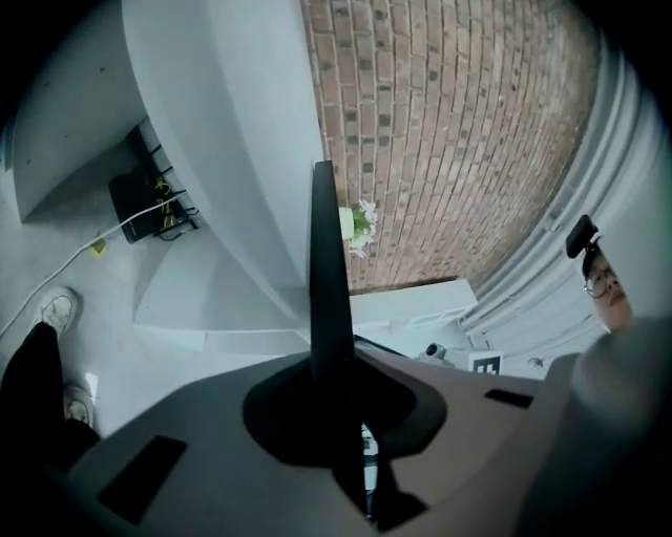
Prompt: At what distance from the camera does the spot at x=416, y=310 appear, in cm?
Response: Close to 112cm.

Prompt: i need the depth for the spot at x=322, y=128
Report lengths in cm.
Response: 43cm.

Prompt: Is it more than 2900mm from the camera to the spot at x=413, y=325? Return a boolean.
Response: false

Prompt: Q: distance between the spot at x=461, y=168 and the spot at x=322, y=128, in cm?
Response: Roughly 62cm.

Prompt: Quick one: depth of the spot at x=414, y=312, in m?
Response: Around 1.11m.

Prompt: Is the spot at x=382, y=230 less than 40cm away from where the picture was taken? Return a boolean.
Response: false

